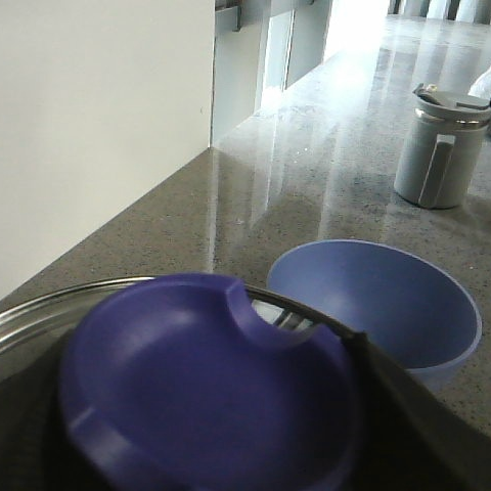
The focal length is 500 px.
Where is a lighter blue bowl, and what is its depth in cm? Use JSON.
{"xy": [414, 311], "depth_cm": 42.0}
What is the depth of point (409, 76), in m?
1.21
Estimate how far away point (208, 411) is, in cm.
9.1
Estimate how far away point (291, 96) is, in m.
1.01
